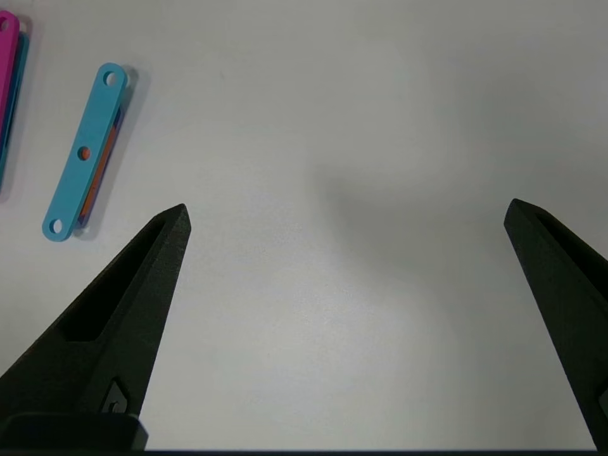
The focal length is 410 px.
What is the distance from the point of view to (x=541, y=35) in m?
0.223

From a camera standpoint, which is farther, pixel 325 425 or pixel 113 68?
pixel 113 68

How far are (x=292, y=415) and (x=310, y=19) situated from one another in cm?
23.7

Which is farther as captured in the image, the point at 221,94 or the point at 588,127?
the point at 221,94

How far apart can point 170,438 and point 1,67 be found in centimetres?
26.6

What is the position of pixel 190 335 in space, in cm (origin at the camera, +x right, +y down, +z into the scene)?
(-7.1, 6.7, 25.8)

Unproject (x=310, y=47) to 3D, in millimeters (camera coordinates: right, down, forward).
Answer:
(4, -109, 249)

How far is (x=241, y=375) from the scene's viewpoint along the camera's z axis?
0.250 m

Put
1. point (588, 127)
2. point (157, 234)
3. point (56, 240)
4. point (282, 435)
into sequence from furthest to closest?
point (56, 240) > point (282, 435) > point (588, 127) > point (157, 234)

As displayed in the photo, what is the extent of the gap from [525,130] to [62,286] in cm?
30.4

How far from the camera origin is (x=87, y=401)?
0.068 metres

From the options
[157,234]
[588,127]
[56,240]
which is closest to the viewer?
[157,234]

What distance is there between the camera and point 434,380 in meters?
0.227

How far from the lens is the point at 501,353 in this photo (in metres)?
0.220

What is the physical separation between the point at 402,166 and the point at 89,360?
197 millimetres

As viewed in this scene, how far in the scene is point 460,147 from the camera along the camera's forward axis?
230 mm

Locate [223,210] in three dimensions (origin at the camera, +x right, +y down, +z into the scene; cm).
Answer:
(-4.9, -1.1, 25.7)

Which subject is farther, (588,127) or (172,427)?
(172,427)

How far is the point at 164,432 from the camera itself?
0.259 m

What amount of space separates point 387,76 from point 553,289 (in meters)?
0.177

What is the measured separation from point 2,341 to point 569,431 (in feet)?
1.179

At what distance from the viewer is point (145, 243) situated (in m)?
0.108

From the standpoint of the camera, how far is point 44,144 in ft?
0.936
